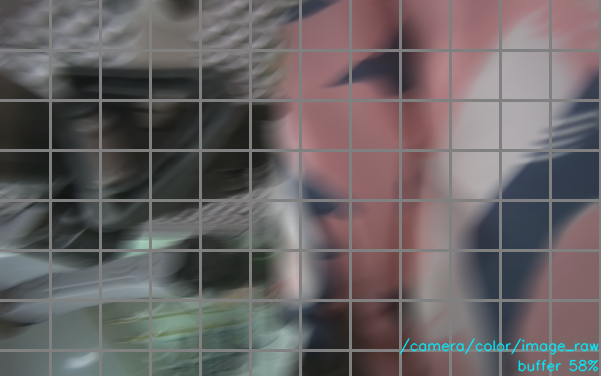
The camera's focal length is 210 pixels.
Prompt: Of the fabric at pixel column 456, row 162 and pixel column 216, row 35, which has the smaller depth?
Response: the fabric at pixel column 456, row 162

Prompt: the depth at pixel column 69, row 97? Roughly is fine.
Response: 9 centimeters

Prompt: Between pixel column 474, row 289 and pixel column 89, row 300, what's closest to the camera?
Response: pixel column 474, row 289

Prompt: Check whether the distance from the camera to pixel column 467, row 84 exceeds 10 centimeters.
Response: no

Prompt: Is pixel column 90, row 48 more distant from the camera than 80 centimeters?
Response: no

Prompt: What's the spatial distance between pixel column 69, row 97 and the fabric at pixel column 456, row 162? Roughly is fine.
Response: 15 centimeters

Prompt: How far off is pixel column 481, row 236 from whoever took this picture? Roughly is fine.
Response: 7 centimeters

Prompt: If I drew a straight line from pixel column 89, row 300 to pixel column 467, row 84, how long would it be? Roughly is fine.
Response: 45 centimeters

